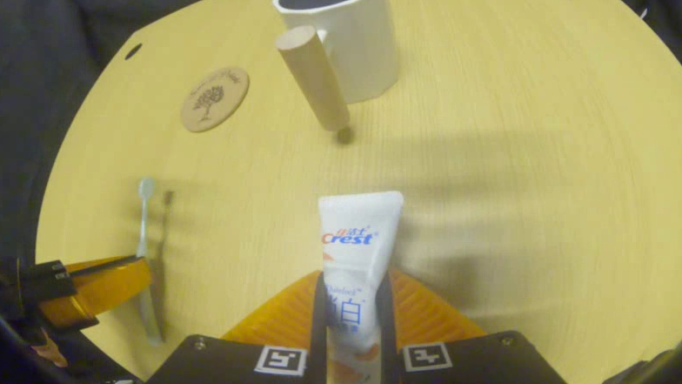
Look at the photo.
Between the spot at (251, 178) and the white cup at (344, 32), which is nearer the lens?
white cup at (344, 32)
Between the white toothpaste tube at (356, 247) and the toothbrush at (144, 226), which is nearer the lens?
white toothpaste tube
Between the spot at (547, 288) and the spot at (100, 174), which is nearer the lens?
spot at (547, 288)
Between the spot at (148, 124) and the wooden peg handle at (314, 78), which is nearer the lens?
wooden peg handle at (314, 78)
Between the spot at (311, 293) and the spot at (250, 232), which is nearer the lens?
spot at (311, 293)
